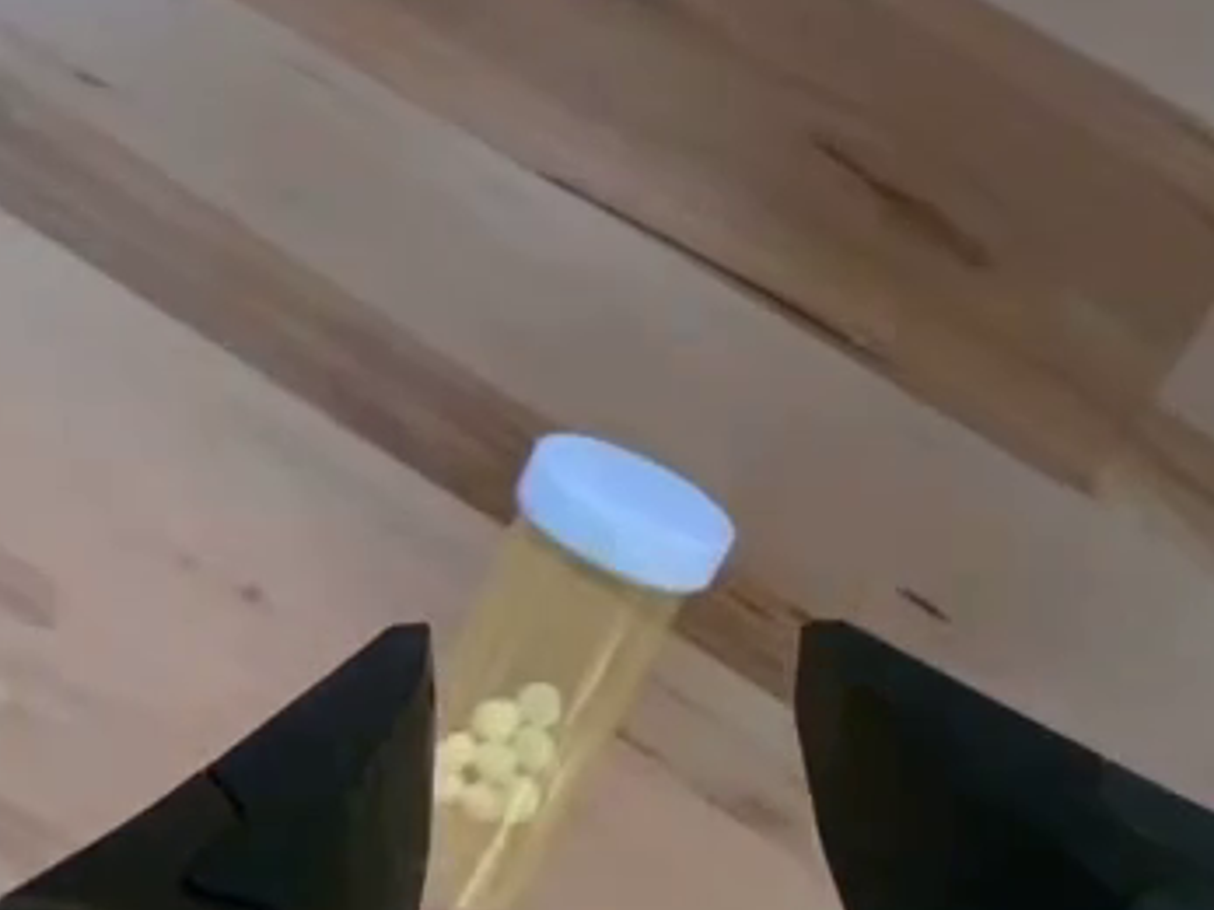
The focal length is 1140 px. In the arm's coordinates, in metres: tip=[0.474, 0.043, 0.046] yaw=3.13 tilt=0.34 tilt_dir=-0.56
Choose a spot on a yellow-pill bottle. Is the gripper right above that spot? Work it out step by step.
Yellow-pill bottle: pixel (617, 540)
Going straight down, the gripper lands at: (693, 571)
Gap right in the image ≈ -0.009 m
Gap up in the image ≈ 0.004 m
Image right, in the arm's axes = (cos(yaw), sin(yaw)) = (cos(3.13), sin(3.13)) = (-1.000, 0.012)
Image up, in the arm's axes = (-sin(yaw), cos(yaw)) = (-0.012, -1.000)
Move = gap right × image right + gap up × image up = -0.009 × (-1.000, 0.012) + 0.004 × (-0.012, -1.000) = (0.009, -0.004) m
Goal = tip + move = (0.474, 0.043) + (0.009, -0.004) = (0.483, 0.039) m
Distance to move = √(0.009² + (-0.004)²) = 0.010 m
Lined up (within 0.02 m)? 0.010 < 0.02, so yes
